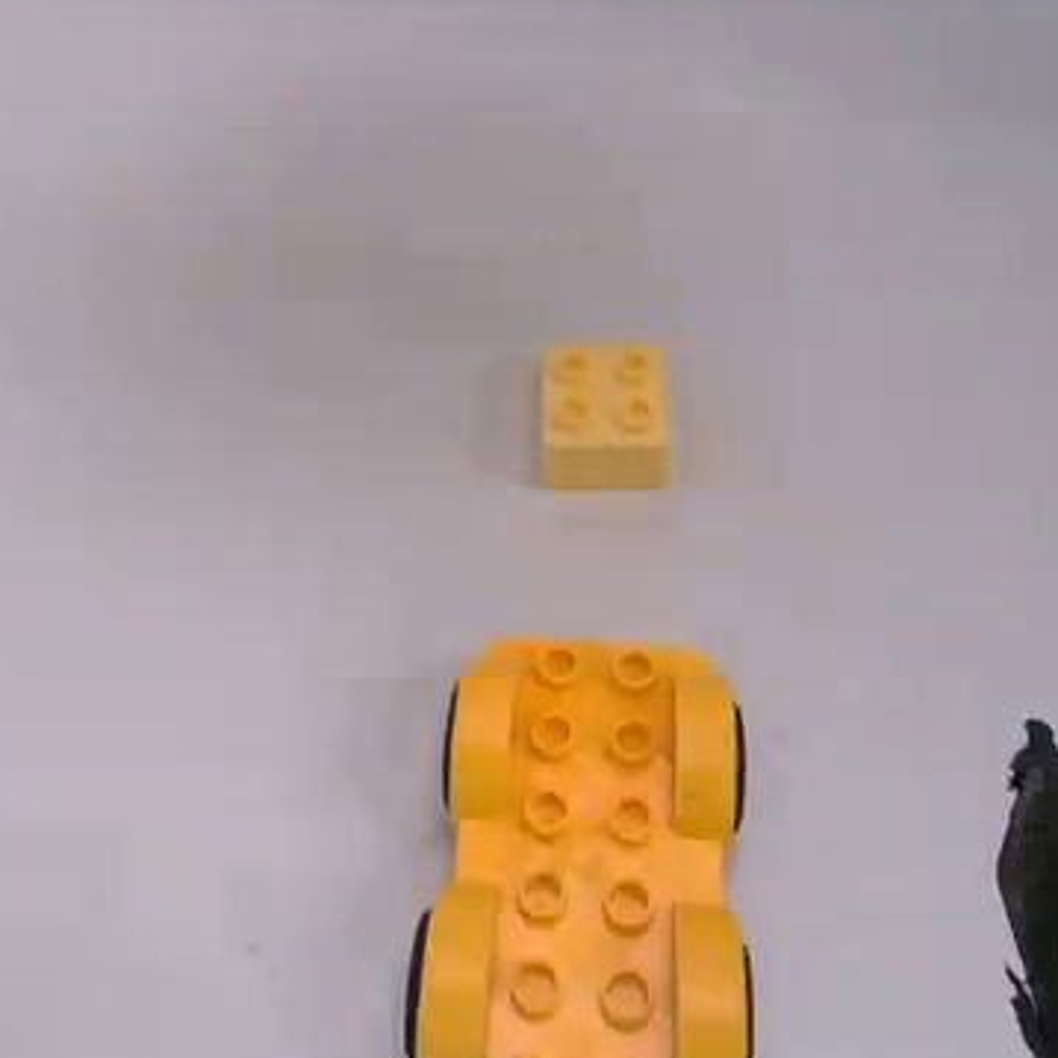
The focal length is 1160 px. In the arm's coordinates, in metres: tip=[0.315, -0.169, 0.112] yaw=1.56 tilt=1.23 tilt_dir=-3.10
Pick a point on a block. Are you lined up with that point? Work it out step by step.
Block: at (605, 417)
Where the gripper would land if lowered straight down: below the picture
Error right in the picture ≈ 0.025 m
Error up in the picture ≈ 0.162 m
Picture right, in the arm's axes = (cos(yaw), sin(yaw)) = (cos(1.56), sin(1.56)) = (0.011, 1.000)
Picture up, in the arm's axes = (-sin(yaw), cos(yaw)) = (-1.000, 0.011)
Move = error right · picture right + error up · picture up = 0.025 · (0.011, 1.000) + 0.162 · (-1.000, 0.011) = (-0.162, 0.027) m
New position = tip + move = (0.315, -0.169) + (-0.162, 0.027) = (0.153, -0.142) m
Length of the move = √((-0.162)² + 0.027²) = 0.164 m
Lined up (within 0.02 m)? 0.164 ≥ 0.02, so no
